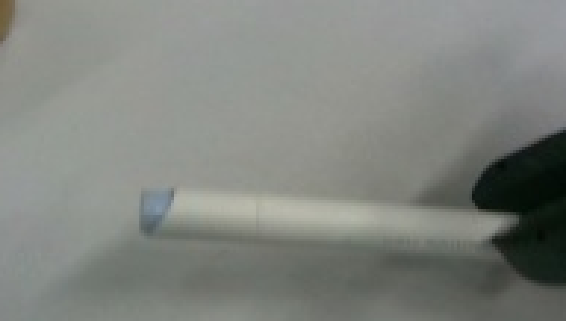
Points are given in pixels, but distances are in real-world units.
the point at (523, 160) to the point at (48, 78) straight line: 6 inches
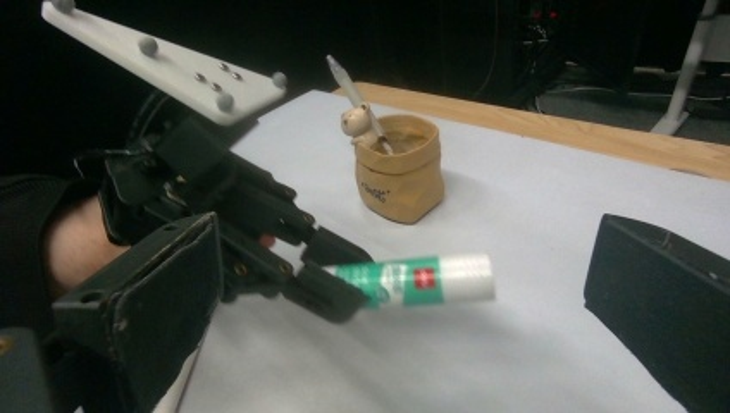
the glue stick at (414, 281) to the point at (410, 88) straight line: 63 inches
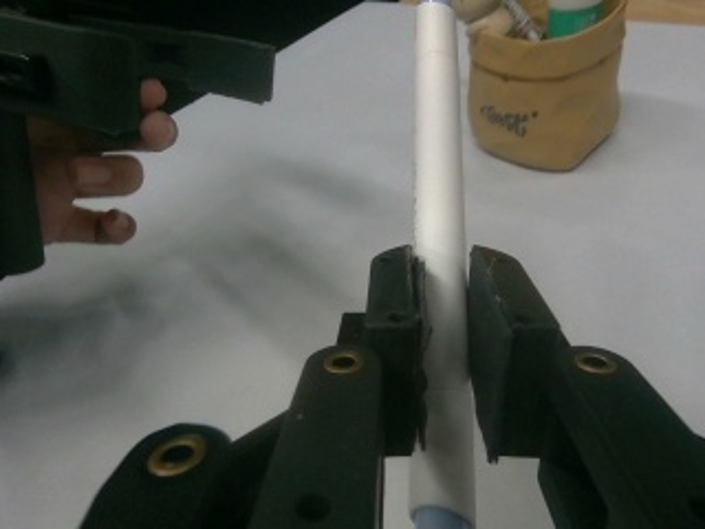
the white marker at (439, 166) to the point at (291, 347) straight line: 6 inches
